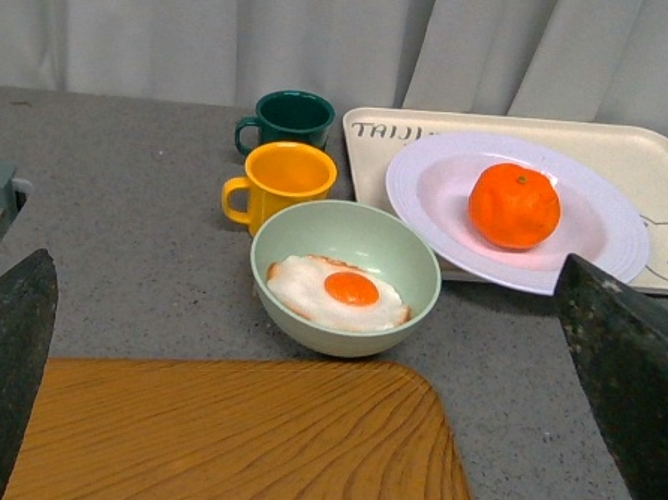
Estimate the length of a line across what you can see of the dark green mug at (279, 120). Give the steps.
Real size ≈ 9.4 cm
Endpoints: (237, 124), (334, 117)
Size in the image = sqrt((334 - 237)^2 + (124 - 117)^2) = 97 px
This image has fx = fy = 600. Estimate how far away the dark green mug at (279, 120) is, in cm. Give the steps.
Depth = focal length * real size / size in the image = 600 * 9.4 / 97 = 58.1 cm
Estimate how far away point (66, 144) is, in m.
0.638
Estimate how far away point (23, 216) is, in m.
0.539
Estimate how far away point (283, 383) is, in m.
0.384
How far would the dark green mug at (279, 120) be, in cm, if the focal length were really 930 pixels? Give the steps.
Depth = focal length * real size / size in the image = 930 * 9.4 / 97 = 90.1 cm
